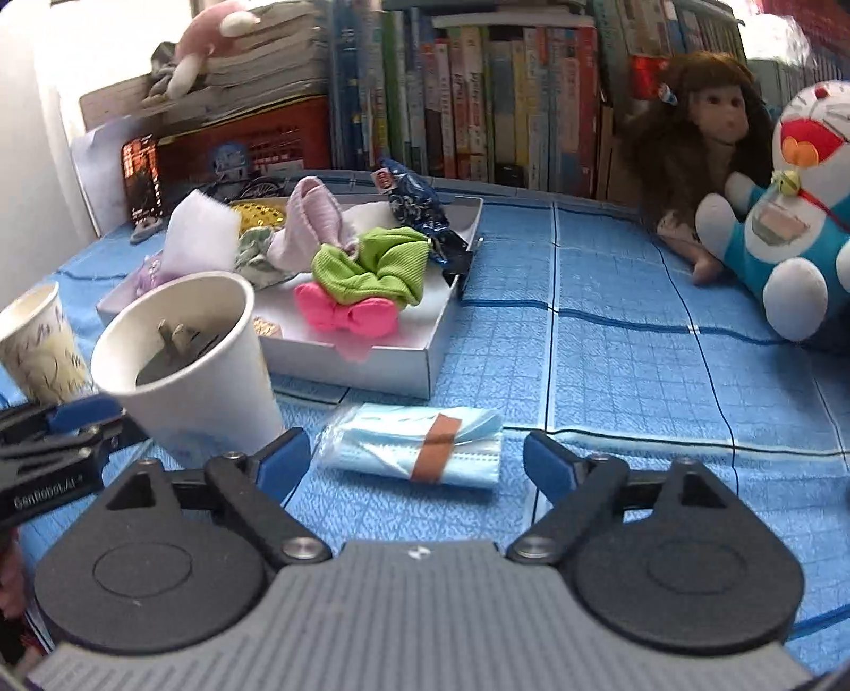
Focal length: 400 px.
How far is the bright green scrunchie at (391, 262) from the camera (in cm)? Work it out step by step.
Actual span ≈ 6.9 cm
Opposite edges: (312, 261), (424, 270)
Apparent span = sqrt((424 - 312)^2 + (270 - 261)^2) = 112 px
Depth = focal length * actual span / apparent span = 400 * 6.9 / 112 = 24.6 cm
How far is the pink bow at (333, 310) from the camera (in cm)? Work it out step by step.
Actual span ≈ 6.4 cm
Opposite edges: (295, 302), (397, 324)
Apparent span = sqrt((397 - 295)^2 + (324 - 302)^2) = 104 px
Depth = focal length * actual span / apparent span = 400 * 6.4 / 104 = 24.6 cm
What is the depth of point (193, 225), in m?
0.281
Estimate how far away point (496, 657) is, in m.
0.034
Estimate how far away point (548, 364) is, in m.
0.224
